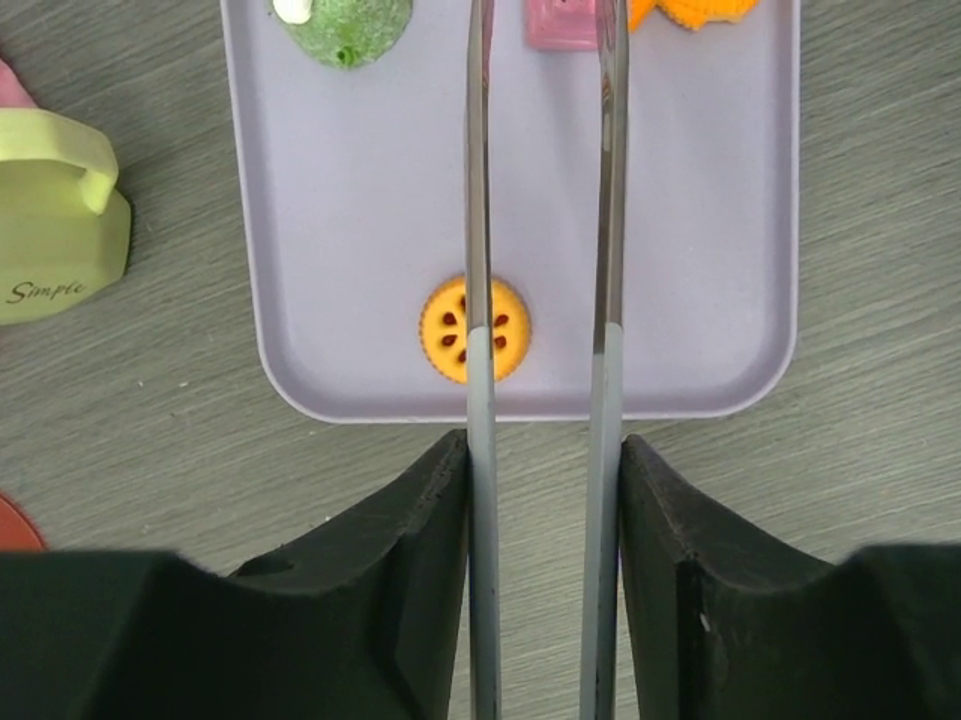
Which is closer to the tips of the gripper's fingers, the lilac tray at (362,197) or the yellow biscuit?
yellow biscuit
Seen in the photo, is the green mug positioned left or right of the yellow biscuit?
left
